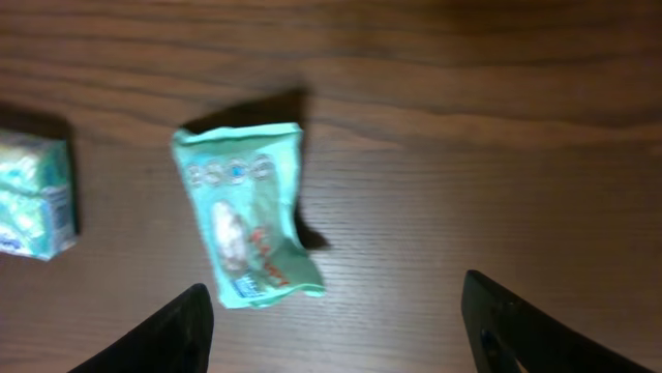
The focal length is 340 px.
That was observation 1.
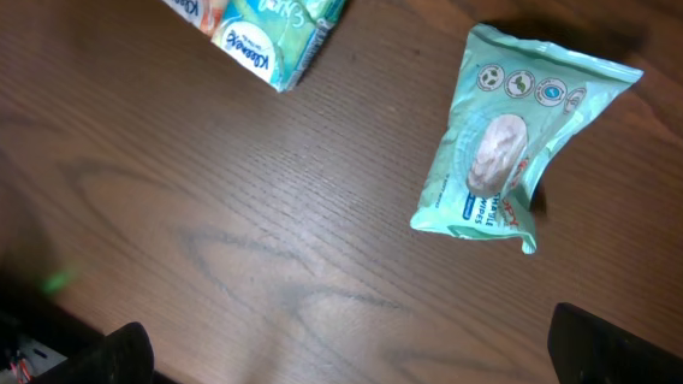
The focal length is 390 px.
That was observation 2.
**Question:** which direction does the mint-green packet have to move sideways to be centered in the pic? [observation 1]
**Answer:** right

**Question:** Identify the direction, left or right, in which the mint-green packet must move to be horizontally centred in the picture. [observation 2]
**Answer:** left

